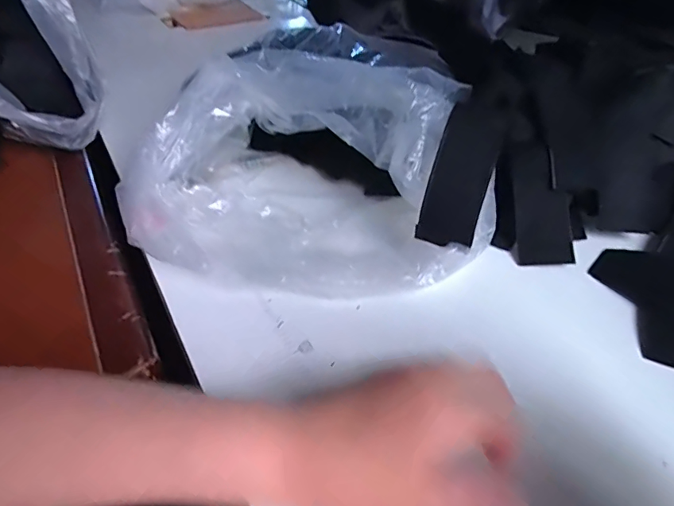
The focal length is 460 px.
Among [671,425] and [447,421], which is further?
[671,425]

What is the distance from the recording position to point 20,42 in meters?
0.560

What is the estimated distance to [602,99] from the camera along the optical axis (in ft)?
1.641

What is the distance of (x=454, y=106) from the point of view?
0.412 meters

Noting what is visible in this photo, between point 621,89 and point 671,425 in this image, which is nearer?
point 671,425

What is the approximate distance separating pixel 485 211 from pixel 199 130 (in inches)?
11.52

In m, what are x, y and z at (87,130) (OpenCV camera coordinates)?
(-0.305, -0.150, 0.569)

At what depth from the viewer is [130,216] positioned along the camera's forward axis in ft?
1.451

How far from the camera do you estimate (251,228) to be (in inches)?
18.00

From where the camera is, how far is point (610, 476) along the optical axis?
12.05 inches

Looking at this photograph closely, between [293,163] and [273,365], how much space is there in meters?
0.291

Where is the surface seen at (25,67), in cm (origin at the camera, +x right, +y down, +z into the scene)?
(-38.6, -23.0, 57.5)

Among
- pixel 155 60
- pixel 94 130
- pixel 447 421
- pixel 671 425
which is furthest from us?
pixel 155 60

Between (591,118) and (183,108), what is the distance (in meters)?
0.424

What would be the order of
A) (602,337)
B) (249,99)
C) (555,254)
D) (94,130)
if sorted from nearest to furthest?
(602,337), (555,254), (249,99), (94,130)

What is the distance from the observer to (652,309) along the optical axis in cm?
40.4

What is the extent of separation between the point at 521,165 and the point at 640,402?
0.813 ft

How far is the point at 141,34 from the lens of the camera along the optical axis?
3.318 feet

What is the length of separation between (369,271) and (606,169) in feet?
0.874

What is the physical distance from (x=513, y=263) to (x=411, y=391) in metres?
0.246

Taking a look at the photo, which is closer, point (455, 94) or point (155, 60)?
point (455, 94)

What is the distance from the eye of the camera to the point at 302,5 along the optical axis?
1.193 meters

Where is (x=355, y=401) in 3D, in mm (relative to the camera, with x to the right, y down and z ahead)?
(10, 83, 259)
